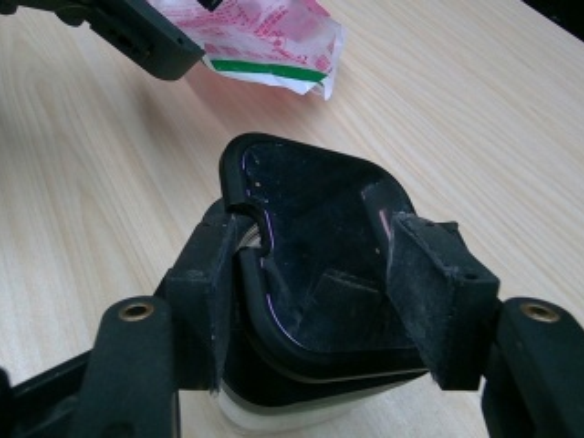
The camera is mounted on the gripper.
Estimate, in the real 3D scene, the distance from the spot at pixel [513, 356] to the spot at pixel [183, 241]. 18.6 centimeters.
When you look at this photo, can you tell me which of the two, the spot at pixel [75, 243] or the spot at pixel [530, 373], is positioned farther away from the camera that took it? The spot at pixel [75, 243].
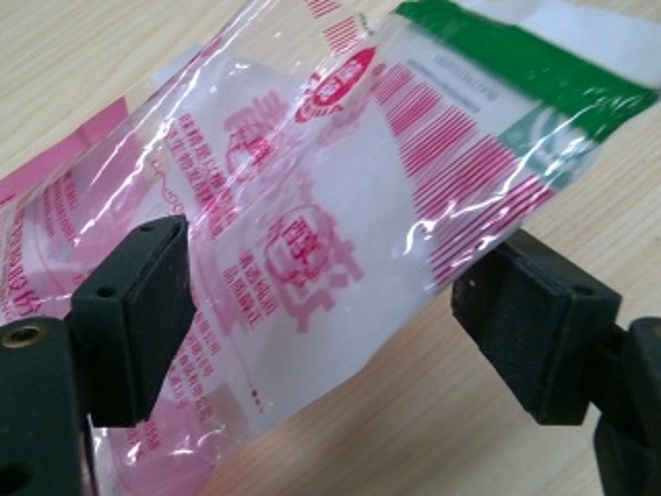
Estimate, in the real 3D scene, the distance from the spot at pixel [244, 408] to the spot at pixel [319, 21]. 11.2 centimeters.
